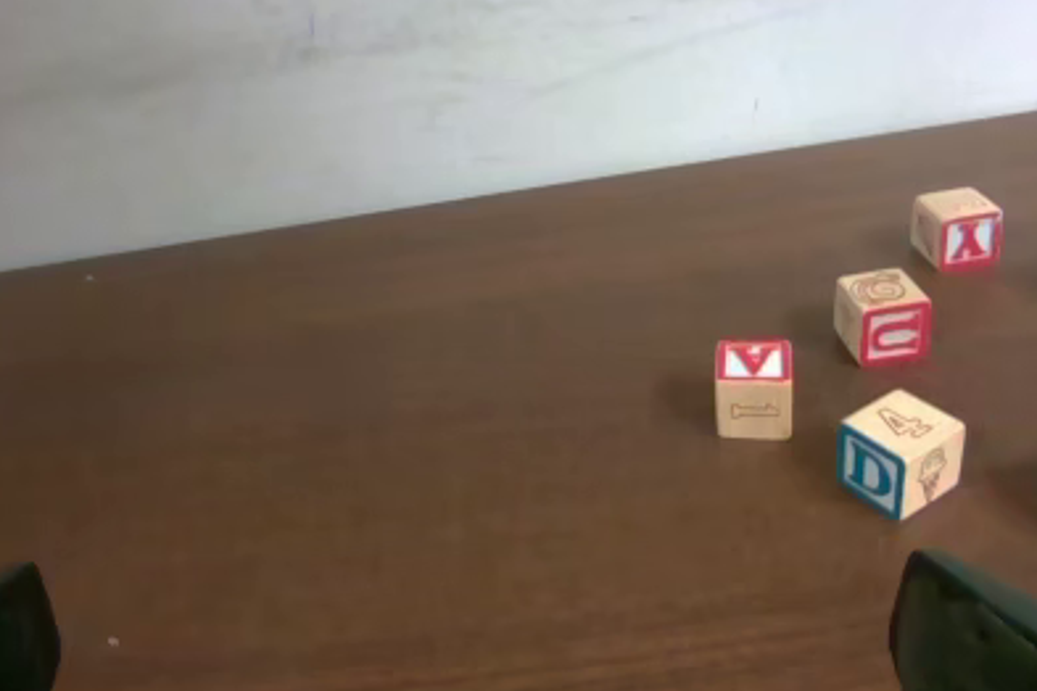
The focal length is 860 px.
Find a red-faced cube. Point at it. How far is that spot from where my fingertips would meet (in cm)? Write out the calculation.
Where the fingertips would meet: pixel (468, 602), depth ≈ 9.5 cm
Red-faced cube: pixel (885, 312), depth ≈ 37.4 cm
Ahead = object depth - fingertip depth = 37.4 - 9.5 = 27.9 cm
Right of the fingertips ≈ 18.0 cm
Down from the fingertips ≈ -2.8 cm
Straight-line distance = √(ahead² + right² + down²) = √(27.9² + 18.0² + (-2.8)²) = 33.3 cm
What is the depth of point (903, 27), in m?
0.572
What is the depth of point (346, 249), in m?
0.600
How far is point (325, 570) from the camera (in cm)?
33.9
